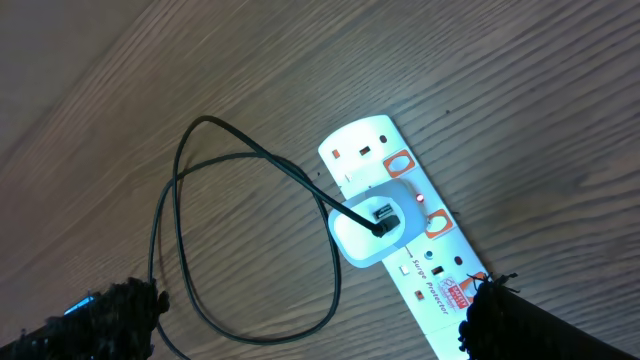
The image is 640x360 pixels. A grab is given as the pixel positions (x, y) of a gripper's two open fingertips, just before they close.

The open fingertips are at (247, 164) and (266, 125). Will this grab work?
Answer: Yes

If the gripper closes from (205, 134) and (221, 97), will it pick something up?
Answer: No

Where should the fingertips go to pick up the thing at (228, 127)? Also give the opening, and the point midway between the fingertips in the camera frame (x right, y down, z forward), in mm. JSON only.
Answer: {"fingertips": [[247, 155], [258, 129]], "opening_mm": 28, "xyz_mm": [-64, -36, 326]}

